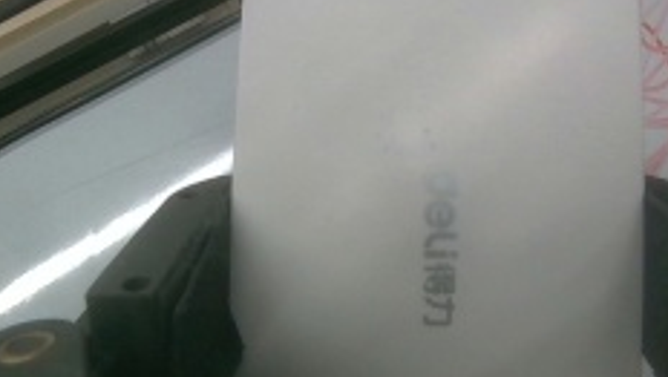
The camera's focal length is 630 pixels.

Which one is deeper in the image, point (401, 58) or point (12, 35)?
point (12, 35)
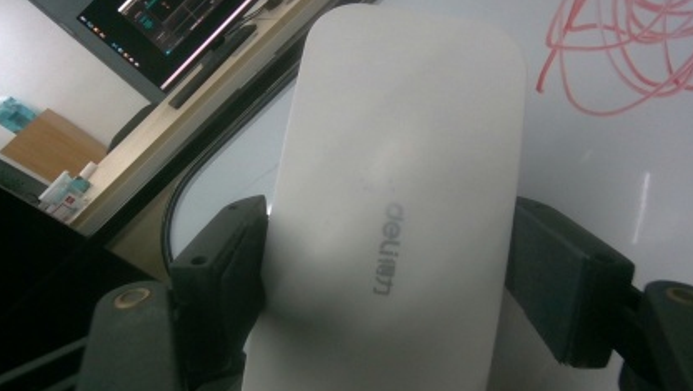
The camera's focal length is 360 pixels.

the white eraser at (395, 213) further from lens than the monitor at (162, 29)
no
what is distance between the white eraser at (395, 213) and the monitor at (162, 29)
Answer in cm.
161.7 cm
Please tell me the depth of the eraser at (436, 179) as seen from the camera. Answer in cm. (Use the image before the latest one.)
8.9 cm
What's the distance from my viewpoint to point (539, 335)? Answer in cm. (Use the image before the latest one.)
8.8 cm
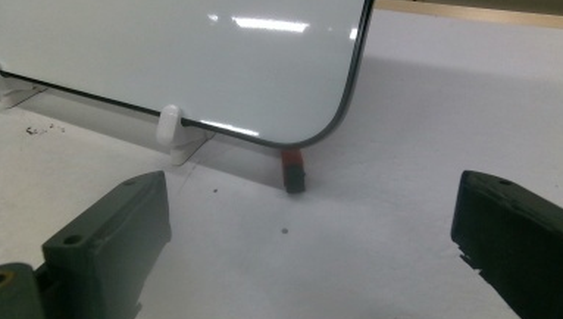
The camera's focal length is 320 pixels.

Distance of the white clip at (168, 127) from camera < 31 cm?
yes
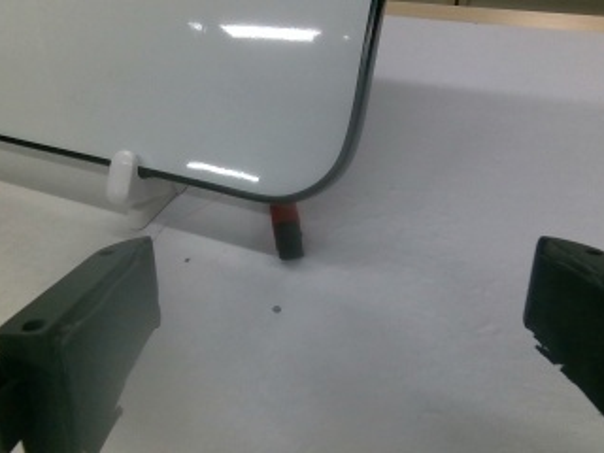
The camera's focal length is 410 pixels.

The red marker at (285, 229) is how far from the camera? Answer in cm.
16.1 cm
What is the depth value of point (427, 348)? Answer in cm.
13.8 cm
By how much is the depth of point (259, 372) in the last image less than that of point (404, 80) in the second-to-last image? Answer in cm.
10.7 cm
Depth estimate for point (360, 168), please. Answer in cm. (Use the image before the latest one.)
18.1 cm
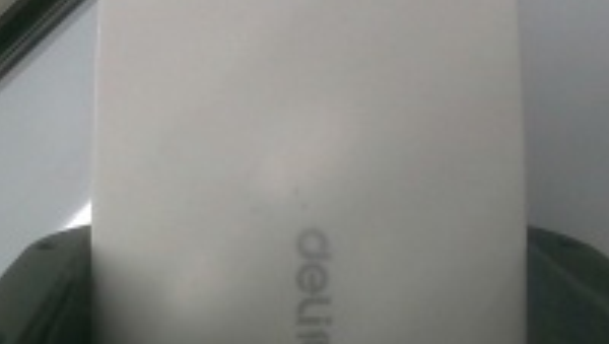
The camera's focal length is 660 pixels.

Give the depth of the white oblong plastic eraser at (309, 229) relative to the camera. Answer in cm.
9.1 cm
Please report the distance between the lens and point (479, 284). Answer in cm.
9.3 cm
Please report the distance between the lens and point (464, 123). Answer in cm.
9.6 cm
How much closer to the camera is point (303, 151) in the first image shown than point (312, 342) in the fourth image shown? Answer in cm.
5.1 cm
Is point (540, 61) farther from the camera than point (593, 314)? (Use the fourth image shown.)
yes
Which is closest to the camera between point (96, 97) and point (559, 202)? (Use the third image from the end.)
point (559, 202)
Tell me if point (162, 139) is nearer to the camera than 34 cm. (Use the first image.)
yes
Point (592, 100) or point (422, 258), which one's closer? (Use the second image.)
point (422, 258)
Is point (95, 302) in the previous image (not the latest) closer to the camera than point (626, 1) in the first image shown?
yes
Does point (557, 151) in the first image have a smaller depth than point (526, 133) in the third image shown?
yes
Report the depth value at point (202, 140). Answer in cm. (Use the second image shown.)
90.1 cm
